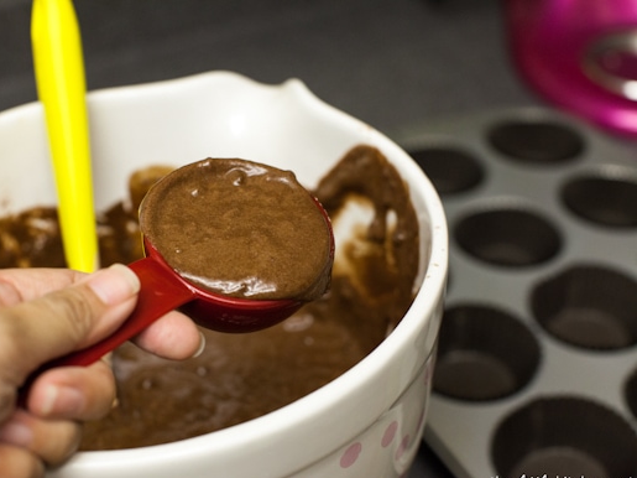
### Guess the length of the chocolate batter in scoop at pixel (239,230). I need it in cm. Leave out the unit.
6.2

